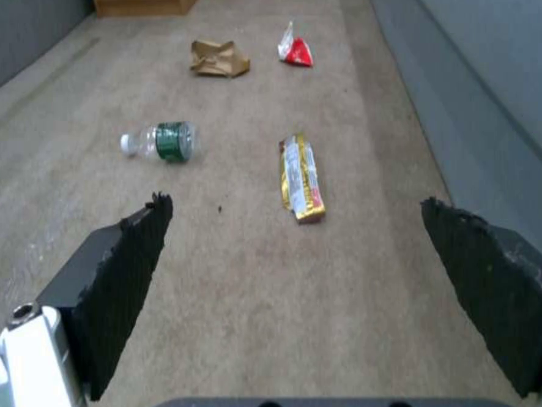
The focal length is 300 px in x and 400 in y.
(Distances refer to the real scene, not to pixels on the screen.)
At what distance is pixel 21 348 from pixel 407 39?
0.892 metres

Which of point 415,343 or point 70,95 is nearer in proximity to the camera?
point 415,343

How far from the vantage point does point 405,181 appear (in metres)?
0.586

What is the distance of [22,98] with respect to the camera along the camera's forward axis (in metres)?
0.888

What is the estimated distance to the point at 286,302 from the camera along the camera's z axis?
439 millimetres

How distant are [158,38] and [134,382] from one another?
1.039m

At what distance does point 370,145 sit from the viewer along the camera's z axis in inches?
26.15

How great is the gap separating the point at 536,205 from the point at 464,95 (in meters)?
0.206

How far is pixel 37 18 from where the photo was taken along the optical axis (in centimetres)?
106.6

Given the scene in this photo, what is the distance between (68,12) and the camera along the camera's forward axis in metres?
1.215

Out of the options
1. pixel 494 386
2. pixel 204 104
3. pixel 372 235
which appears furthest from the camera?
pixel 204 104

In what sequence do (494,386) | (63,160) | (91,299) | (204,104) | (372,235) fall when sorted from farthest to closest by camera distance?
1. (204,104)
2. (63,160)
3. (372,235)
4. (494,386)
5. (91,299)

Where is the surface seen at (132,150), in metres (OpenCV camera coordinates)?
(-0.308, -0.088, 0.666)

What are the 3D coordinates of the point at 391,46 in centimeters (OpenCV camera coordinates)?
(38.6, -37.8, 95.1)

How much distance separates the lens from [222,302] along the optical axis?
44.4 cm

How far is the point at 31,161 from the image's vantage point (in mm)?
688

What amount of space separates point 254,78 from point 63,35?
0.856 metres

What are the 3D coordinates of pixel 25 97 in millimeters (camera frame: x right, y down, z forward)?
(-733, -237, 893)

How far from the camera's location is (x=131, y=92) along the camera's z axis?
0.880 metres

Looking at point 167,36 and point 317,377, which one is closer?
point 317,377

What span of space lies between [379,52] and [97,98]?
2.872 feet

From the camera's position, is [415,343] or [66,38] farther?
[66,38]

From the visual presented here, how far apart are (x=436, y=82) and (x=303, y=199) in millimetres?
335
